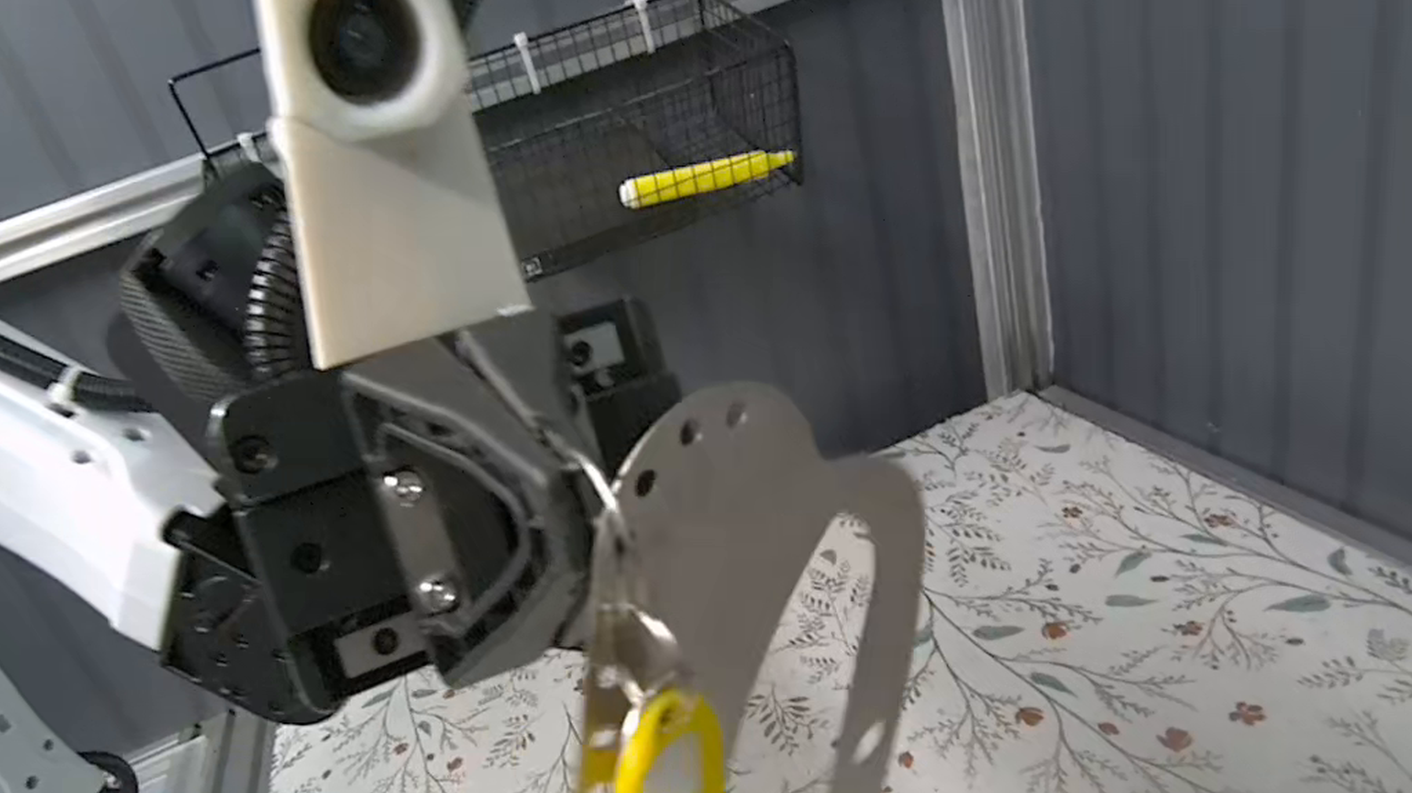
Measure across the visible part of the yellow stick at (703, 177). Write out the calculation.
Actual size ≈ 11.8 cm
Opposite edges: (620, 196), (794, 157)
Size in pixels = √((794 − 620)² + (196 − 157)²) = 178 px
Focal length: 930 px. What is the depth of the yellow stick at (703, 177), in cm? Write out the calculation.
Depth = focal length × actual size / size in pixels = 930 × 11.8 / 178 = 61.7 cm
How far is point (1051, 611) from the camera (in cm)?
60.2
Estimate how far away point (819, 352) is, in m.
0.84
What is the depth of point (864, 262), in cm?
82.8
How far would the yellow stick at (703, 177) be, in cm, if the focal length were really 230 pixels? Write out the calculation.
Depth = focal length × actual size / size in pixels = 230 × 11.8 / 178 = 15.2 cm
